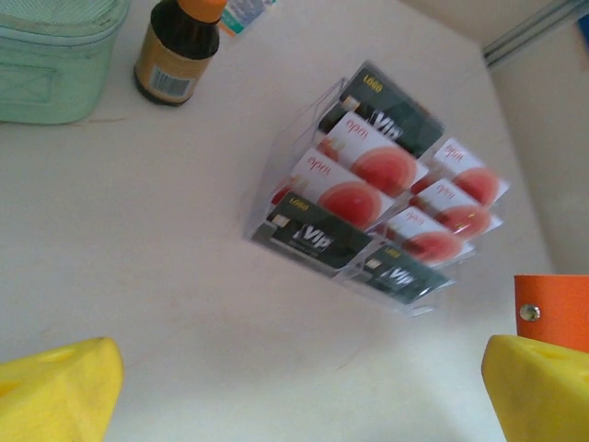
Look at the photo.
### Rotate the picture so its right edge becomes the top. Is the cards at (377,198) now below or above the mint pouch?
Above

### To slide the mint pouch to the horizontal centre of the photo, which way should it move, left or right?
Right

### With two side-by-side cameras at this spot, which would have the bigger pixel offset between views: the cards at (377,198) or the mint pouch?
The mint pouch

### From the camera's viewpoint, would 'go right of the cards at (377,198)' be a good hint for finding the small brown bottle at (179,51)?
No

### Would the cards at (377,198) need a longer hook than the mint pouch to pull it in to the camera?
Yes

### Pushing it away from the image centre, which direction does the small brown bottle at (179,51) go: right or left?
Left

